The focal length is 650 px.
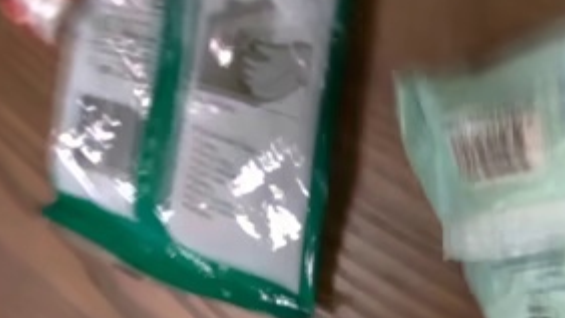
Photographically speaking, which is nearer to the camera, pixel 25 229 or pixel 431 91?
pixel 431 91

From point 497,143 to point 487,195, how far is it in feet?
0.044

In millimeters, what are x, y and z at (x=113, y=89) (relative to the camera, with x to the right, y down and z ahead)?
(-65, -28, 264)

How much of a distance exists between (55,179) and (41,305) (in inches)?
3.14

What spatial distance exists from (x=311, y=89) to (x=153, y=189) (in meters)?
0.084

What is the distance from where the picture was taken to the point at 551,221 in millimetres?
147

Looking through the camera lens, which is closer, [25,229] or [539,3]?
[539,3]

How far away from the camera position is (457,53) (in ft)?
0.608

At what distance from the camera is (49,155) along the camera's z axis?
0.319 meters

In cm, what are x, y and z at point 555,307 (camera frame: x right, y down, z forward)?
(6.5, 3.5, 14.7)

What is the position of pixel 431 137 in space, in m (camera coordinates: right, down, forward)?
(0.040, -0.006, 0.168)

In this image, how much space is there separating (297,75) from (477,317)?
0.302 ft

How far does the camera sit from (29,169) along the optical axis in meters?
0.330

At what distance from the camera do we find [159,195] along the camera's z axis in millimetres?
252

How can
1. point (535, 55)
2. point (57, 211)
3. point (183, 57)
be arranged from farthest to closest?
point (57, 211) → point (183, 57) → point (535, 55)

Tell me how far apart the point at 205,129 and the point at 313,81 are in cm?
5.1

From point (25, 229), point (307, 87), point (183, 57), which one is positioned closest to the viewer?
point (307, 87)

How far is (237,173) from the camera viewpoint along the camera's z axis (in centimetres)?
22.5

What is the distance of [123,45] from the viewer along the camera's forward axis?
10.25 inches

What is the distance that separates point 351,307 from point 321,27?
0.304 feet

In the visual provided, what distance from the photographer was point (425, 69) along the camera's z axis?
0.193 metres

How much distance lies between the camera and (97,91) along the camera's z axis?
0.881 ft

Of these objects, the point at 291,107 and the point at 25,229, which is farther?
the point at 25,229
